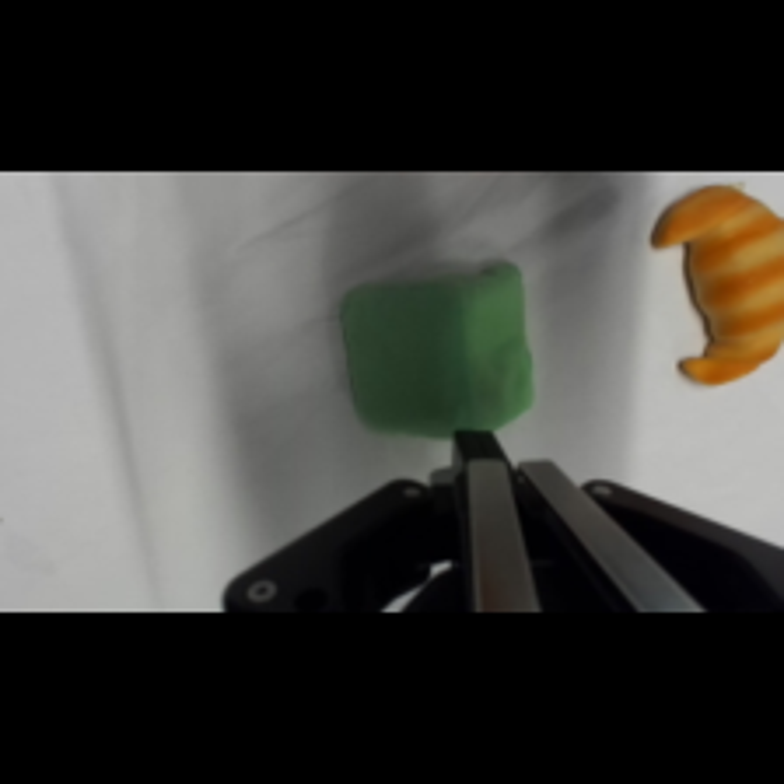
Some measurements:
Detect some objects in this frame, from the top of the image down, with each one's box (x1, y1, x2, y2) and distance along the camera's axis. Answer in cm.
- orange croissant: [654, 186, 784, 385], 22.2 cm
- green cube: [343, 262, 532, 438], 20.2 cm

